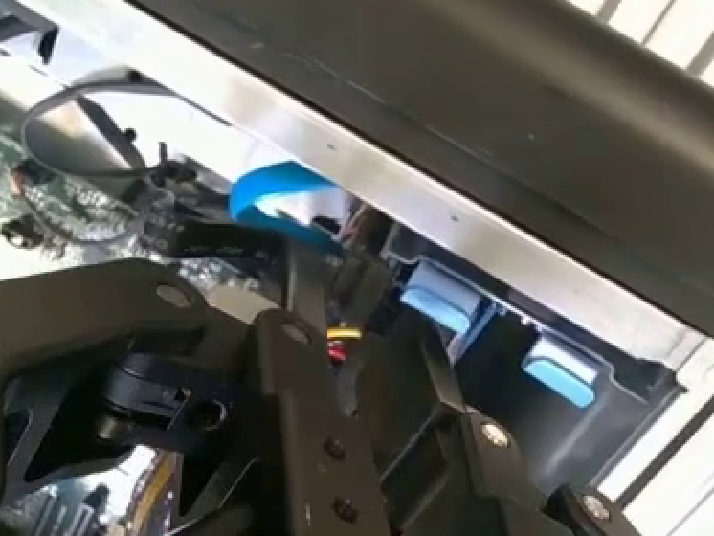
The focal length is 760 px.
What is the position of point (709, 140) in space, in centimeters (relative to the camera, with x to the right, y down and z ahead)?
(6.4, -2.3, 14.3)

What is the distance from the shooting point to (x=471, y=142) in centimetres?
14.6

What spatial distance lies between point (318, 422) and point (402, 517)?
0.029 m

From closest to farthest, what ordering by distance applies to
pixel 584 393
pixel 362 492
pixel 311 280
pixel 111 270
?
pixel 362 492 → pixel 111 270 → pixel 311 280 → pixel 584 393

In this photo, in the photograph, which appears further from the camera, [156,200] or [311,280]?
[156,200]

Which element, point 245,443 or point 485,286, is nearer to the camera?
point 245,443

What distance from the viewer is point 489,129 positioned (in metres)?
0.145

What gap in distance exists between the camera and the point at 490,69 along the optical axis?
0.142 m

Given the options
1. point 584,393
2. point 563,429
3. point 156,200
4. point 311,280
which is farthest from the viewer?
point 156,200

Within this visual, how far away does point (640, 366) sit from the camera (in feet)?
0.558

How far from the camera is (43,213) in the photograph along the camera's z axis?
335mm

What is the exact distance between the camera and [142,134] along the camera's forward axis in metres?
0.324

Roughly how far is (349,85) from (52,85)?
0.225 m

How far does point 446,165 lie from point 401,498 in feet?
0.213

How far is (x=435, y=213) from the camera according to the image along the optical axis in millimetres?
152

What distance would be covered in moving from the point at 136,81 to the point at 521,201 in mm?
129

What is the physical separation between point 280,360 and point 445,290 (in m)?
0.070

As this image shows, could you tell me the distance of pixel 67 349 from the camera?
89 mm

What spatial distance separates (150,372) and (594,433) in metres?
0.134

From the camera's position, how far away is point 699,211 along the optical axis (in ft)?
0.472

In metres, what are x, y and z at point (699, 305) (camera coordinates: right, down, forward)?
(0.066, 0.007, 0.149)

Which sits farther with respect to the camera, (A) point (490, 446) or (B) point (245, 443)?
(A) point (490, 446)

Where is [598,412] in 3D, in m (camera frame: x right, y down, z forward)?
(0.064, 0.039, 0.202)
